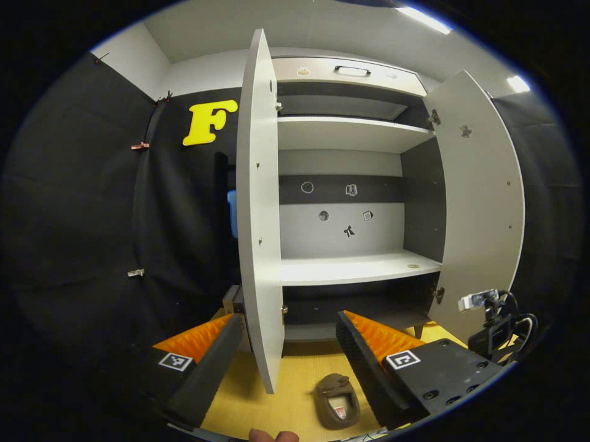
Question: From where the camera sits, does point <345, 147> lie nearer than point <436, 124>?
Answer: No

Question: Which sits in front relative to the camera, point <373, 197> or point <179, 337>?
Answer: Point <179, 337>

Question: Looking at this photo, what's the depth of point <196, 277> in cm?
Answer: Roughly 88.9 cm

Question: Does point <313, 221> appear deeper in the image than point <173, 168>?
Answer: No

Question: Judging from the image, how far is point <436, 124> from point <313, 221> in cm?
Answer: Roughly 59.3 cm

